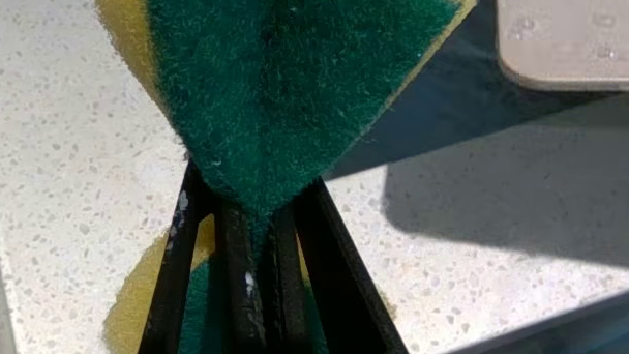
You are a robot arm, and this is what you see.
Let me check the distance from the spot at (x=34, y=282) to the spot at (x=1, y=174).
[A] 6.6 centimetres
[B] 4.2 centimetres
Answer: A
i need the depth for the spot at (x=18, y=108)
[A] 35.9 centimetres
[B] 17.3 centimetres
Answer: A
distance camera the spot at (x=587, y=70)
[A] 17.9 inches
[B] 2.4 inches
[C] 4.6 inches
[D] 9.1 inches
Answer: D
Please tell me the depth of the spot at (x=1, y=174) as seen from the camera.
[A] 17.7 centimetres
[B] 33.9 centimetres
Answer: B
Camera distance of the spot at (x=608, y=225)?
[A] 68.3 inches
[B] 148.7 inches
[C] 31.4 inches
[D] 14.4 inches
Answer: D
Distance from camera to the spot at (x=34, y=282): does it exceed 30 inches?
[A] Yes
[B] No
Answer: B
